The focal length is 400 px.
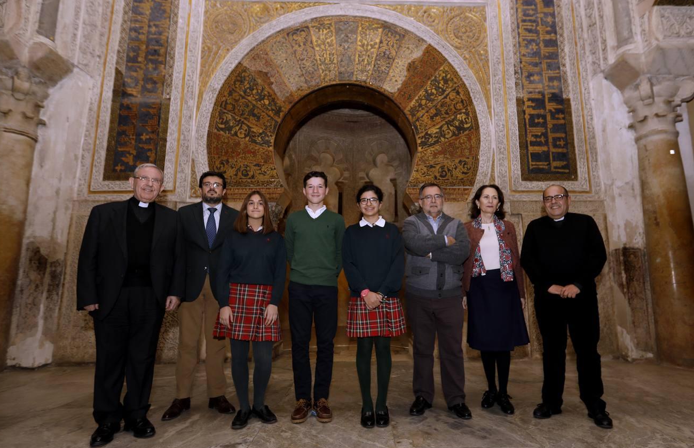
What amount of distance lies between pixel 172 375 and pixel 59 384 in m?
0.97

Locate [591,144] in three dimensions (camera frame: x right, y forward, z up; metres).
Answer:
(3.14, 5.16, 1.02)

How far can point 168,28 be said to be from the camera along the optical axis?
17.5 feet

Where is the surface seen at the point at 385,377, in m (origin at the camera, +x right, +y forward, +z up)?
(0.26, 2.70, -1.04)

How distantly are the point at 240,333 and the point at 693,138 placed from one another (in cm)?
723

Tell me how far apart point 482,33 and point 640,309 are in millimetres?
4012

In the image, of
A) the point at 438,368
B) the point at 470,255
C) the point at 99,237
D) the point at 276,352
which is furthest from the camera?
the point at 276,352

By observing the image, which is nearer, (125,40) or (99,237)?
(99,237)

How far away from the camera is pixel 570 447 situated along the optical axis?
2255mm

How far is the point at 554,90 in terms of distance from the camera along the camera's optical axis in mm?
5324

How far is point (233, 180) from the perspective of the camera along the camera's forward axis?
16.2 ft

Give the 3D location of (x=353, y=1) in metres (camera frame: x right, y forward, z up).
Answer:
(0.09, 5.53, 3.09)

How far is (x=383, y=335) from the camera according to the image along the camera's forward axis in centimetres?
269

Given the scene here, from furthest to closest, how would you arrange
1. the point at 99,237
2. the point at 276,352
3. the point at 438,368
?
the point at 276,352, the point at 438,368, the point at 99,237

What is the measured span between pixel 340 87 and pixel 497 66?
7.02ft

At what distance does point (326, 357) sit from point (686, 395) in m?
3.01

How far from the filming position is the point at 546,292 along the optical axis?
2.83m

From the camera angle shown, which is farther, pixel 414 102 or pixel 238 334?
pixel 414 102

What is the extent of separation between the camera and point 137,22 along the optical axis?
17.6 ft

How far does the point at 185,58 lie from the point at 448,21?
363cm

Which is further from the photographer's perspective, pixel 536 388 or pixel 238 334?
pixel 536 388

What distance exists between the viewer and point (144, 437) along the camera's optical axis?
2379 mm

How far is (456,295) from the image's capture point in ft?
9.58
